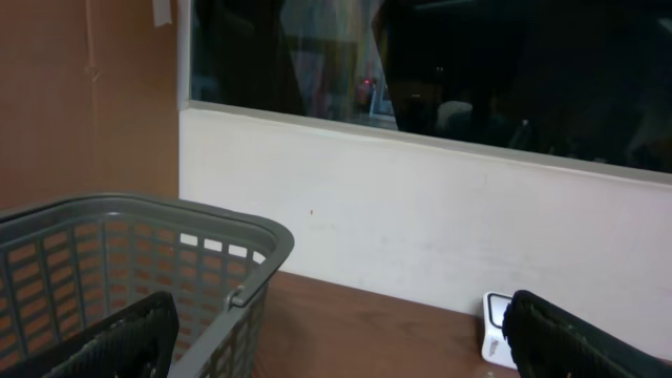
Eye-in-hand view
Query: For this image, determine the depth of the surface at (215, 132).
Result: 799 millimeters.
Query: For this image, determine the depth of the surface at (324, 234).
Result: 804 millimeters.
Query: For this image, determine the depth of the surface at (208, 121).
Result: 795 millimeters.
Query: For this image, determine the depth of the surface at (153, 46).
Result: 682 millimeters.
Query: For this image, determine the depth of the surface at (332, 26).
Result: 717 millimeters.
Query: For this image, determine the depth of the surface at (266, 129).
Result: 771 millimeters.
